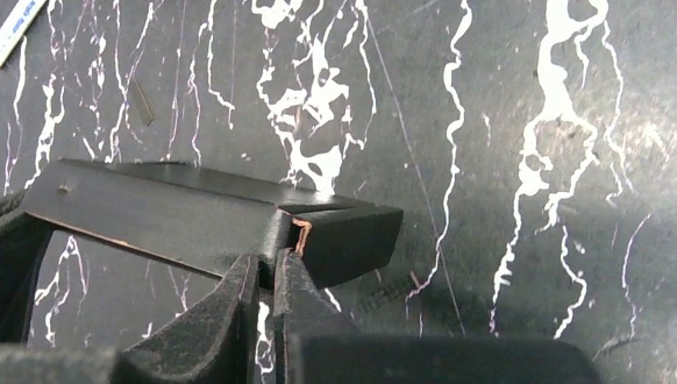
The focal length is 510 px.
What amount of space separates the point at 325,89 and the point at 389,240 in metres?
0.078

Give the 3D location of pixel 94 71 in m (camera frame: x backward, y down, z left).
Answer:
(-0.314, -0.078, 0.158)

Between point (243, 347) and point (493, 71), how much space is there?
15.3 cm

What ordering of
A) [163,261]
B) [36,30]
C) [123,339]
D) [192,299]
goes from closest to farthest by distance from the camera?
[163,261]
[192,299]
[123,339]
[36,30]

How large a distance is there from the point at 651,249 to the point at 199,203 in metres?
0.154

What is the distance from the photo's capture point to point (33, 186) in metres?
0.197

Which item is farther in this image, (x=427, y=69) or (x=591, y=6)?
(x=427, y=69)

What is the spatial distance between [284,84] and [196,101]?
58 mm

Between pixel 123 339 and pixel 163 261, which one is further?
pixel 123 339

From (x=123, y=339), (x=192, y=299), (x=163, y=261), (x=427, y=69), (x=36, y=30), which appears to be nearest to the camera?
(x=163, y=261)

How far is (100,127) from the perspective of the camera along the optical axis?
310 mm

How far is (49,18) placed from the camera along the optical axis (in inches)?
13.30

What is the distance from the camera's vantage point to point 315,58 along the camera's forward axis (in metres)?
0.240

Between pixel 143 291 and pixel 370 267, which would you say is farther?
pixel 143 291

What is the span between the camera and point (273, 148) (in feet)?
0.819

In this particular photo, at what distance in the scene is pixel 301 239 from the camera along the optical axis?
0.153m

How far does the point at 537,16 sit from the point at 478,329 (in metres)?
0.122

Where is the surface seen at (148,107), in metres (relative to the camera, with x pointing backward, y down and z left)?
(-0.290, -0.050, 0.113)

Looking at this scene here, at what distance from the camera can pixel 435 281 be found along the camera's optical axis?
0.695ft

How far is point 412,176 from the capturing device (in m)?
0.217

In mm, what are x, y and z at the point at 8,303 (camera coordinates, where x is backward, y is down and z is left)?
(-190, 45, 133)

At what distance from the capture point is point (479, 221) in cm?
20.5

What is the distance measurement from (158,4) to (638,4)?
0.779 ft
